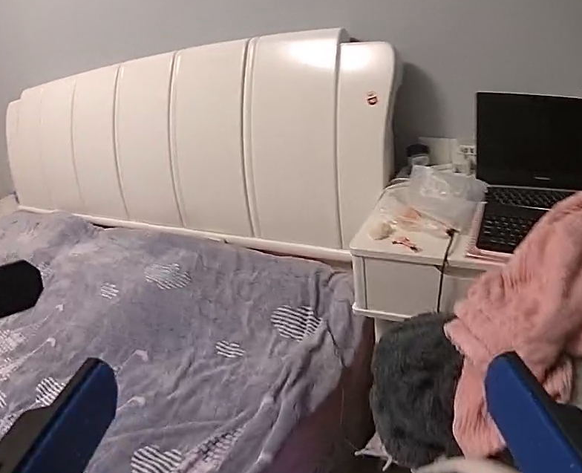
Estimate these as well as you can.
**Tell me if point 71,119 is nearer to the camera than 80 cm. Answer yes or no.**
No

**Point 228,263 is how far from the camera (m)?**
Approximately 1.179 m

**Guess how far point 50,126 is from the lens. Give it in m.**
Approximately 1.589 m

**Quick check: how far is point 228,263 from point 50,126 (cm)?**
Approximately 102.2 cm

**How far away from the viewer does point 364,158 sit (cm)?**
Approximately 101.0 cm

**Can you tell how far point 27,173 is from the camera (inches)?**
Approximately 70.2 in

